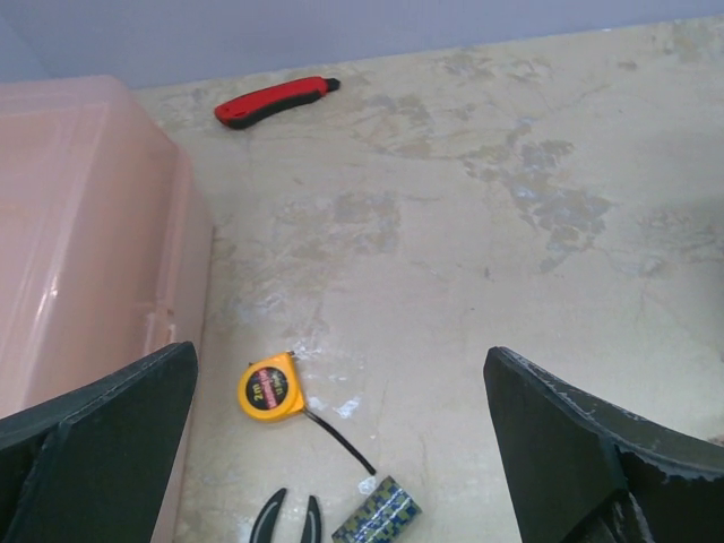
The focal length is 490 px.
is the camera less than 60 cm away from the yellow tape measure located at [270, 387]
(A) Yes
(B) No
A
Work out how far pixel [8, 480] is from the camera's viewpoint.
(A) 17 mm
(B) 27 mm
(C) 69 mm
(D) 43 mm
C
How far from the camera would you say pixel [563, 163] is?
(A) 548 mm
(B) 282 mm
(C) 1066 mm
A
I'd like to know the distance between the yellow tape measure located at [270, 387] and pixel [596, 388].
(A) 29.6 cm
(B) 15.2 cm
A
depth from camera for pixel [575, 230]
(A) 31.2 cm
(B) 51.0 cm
B
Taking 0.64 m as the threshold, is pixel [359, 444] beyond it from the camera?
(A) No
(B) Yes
A
